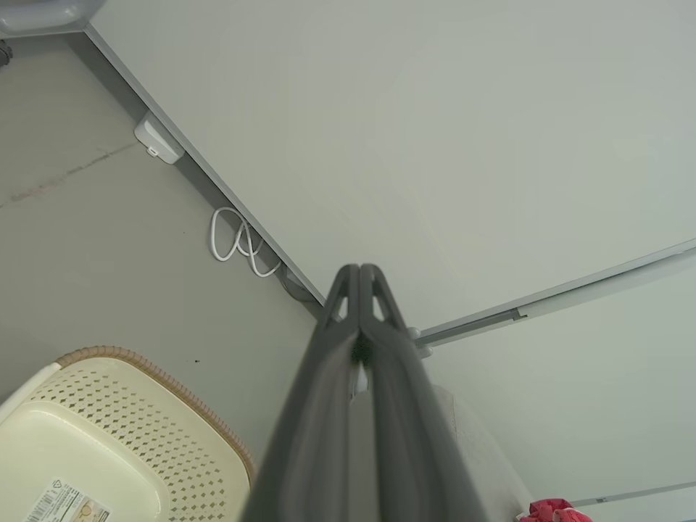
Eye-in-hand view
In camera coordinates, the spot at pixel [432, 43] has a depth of 54.0 centimeters.
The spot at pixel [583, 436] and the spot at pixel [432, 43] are 124.6 centimeters apart.
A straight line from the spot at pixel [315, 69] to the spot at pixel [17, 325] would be 55.2 centimeters long.
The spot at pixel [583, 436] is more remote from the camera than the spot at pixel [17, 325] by 66.1 centimeters.
